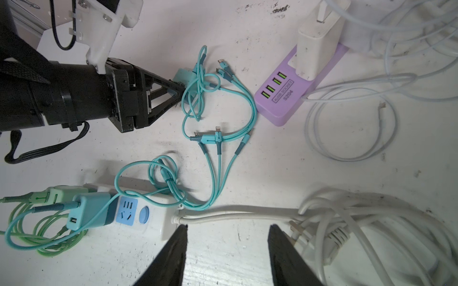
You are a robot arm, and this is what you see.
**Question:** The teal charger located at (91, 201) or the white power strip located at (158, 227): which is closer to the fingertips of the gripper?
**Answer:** the white power strip

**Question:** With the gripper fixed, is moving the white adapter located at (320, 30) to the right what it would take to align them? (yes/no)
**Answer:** no

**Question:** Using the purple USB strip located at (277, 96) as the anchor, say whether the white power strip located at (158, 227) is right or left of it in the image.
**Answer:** left

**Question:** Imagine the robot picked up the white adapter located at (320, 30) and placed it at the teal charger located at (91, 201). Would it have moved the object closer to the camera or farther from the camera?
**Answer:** farther

